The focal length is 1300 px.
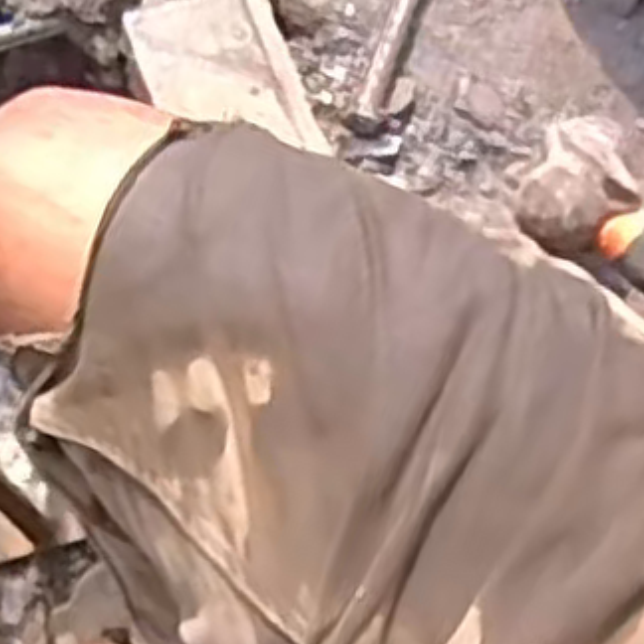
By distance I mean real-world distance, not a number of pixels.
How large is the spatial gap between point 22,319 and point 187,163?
8.6 centimetres

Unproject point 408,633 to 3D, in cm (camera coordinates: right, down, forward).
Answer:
(2.6, 9.7, 42.1)

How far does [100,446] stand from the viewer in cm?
48.2

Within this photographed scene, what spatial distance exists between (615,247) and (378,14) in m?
0.173

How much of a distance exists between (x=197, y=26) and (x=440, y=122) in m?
0.120

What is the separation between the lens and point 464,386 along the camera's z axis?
16.97 inches

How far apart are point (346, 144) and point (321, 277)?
0.516 feet

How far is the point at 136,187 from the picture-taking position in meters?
0.475

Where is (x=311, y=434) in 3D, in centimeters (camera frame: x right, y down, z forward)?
(-0.4, 3.7, 43.9)

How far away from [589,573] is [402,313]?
0.335 feet

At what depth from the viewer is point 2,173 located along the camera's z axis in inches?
19.22

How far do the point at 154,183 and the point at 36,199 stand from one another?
4.5cm

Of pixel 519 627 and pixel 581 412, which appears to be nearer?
pixel 519 627

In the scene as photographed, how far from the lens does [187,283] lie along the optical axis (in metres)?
0.458

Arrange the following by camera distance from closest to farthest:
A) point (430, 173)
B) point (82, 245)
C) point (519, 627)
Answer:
point (519, 627)
point (82, 245)
point (430, 173)

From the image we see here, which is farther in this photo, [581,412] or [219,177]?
[219,177]

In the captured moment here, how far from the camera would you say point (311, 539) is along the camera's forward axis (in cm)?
43.3

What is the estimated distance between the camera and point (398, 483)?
42.2 centimetres

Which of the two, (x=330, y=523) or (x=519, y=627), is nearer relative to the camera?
(x=519, y=627)

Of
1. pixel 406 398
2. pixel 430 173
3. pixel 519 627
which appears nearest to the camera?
pixel 519 627

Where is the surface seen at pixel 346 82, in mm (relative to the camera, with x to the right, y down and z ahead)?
(12, -113, 610)

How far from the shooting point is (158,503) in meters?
0.467

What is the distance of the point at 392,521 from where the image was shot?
42.0cm
